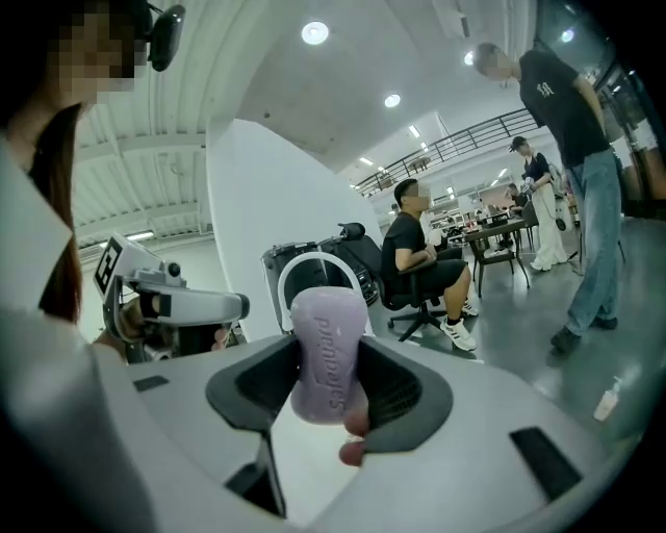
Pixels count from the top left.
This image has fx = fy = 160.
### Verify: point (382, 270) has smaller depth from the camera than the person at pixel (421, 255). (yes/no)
No.

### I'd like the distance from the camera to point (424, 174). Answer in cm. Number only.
451.1

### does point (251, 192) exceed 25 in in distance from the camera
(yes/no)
Yes.

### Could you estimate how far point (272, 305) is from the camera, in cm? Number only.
112.9

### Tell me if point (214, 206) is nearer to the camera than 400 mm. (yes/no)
No.

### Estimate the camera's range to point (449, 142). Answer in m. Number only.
3.685

